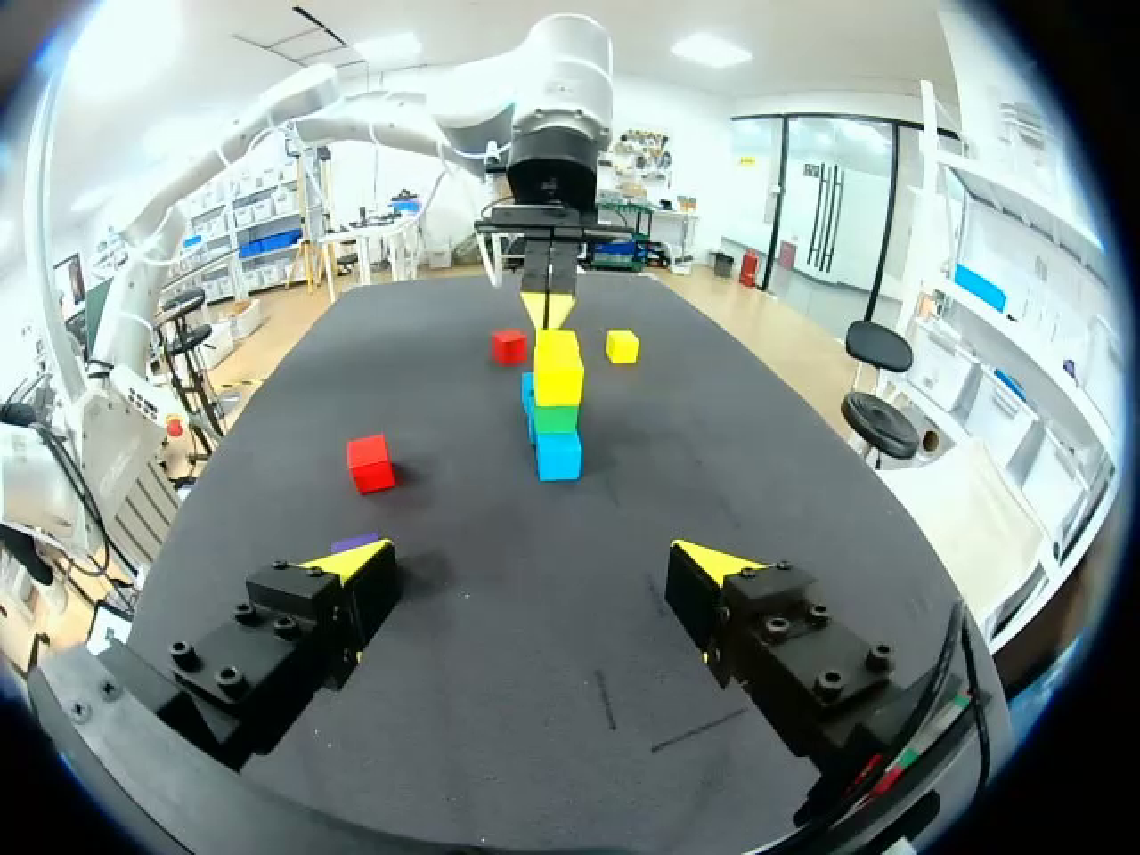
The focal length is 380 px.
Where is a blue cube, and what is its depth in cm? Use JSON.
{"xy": [560, 449], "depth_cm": 27.0}
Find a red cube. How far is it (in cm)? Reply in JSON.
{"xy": [369, 464], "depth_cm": 24.6}
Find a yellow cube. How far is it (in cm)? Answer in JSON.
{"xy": [624, 346], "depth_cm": 43.1}
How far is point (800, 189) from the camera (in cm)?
289.4
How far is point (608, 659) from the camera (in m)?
0.169
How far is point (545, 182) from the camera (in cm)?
24.6
